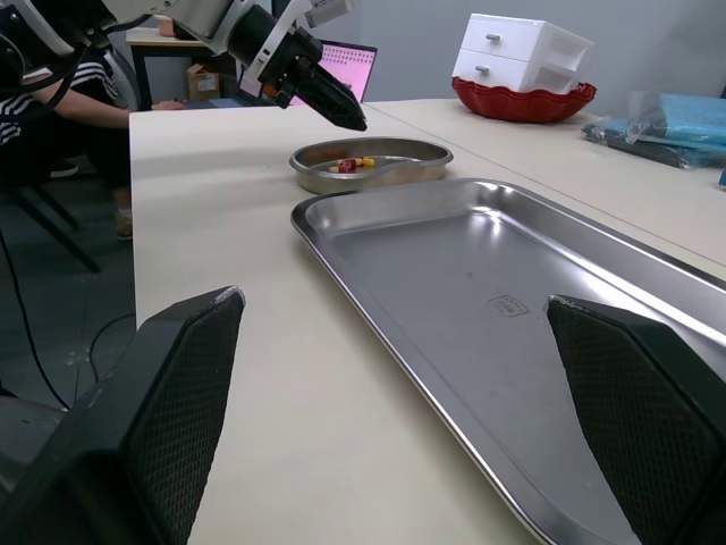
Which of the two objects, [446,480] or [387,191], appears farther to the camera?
[387,191]

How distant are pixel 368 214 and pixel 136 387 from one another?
303 millimetres

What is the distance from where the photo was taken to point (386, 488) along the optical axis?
0.530ft

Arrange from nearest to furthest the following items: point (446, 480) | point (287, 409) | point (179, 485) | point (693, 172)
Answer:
point (179, 485), point (446, 480), point (287, 409), point (693, 172)

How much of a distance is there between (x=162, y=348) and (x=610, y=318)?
76 mm

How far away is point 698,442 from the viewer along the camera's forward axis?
58mm

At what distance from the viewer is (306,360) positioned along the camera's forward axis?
0.22m

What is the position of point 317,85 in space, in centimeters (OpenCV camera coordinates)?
(-4.3, -17.9, 41.4)

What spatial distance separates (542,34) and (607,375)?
2.363 feet

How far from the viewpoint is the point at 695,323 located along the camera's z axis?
0.26 meters

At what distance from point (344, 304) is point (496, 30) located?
0.66m

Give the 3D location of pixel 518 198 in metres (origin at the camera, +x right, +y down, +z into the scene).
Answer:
(0.135, -0.067, 0.380)

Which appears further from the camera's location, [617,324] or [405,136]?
[405,136]

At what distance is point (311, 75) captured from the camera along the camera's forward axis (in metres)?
0.41

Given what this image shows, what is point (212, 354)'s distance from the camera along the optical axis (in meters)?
0.08

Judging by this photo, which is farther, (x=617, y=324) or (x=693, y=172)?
(x=693, y=172)

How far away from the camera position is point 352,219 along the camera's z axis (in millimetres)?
349

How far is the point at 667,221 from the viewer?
39.5cm

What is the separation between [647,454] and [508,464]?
8.9 centimetres

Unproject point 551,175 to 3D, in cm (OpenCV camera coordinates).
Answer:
(21.6, -11.5, 50.1)

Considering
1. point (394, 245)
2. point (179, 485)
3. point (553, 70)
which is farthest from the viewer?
point (553, 70)

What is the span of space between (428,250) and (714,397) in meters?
0.27

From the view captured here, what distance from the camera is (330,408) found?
0.19 meters
